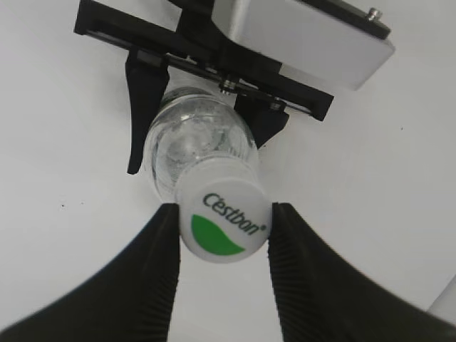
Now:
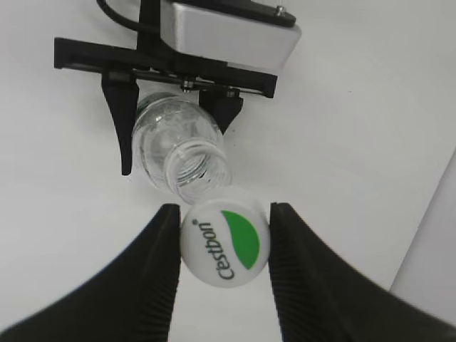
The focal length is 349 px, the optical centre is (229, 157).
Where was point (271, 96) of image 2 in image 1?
[321, 119]
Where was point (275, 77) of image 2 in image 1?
[331, 97]
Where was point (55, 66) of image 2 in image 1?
[76, 31]
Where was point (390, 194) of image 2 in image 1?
[422, 253]
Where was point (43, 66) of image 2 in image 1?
[63, 29]
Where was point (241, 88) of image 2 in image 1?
[289, 102]
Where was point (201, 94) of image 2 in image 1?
[239, 99]
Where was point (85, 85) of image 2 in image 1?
[107, 61]
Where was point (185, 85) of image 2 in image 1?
[225, 85]
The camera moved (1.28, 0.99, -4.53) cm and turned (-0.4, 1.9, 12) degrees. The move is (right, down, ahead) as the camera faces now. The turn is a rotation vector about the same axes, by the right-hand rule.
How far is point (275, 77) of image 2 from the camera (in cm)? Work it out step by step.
Same point in image 1: (331, 97)
Lens distortion: small
Without the rotation = (331, 97) rotated by (0.4, -1.9, -12) degrees = (304, 76)
Disparity in x = 304 - 275 = 29 px
Pixels from centre = 304 - 229 = 75 px
Depth = (focal length * move right - pixels from centre * move ahead) / disparity = (349 * 1.28 - 75 * (-4.53)) / 29 = (446.72 - (-339.75)) / 29 = 786.47 / 29 = 27.1 cm
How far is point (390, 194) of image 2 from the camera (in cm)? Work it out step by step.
Same point in image 1: (422, 253)
Lens distortion: small
Without the rotation = (422, 253) rotated by (0.4, -1.9, -12) degrees = (422, 209)
Disparity in x = 422 - 390 = 32 px
Pixels from centre = 422 - 229 = 193 px
Depth = (focal length * move right - pixels from centre * move ahead) / disparity = (349 * 1.28 - 193 * (-4.53)) / 32 = (446.72 - (-874.29)) / 32 = 1321.01 / 32 = 41.3 cm
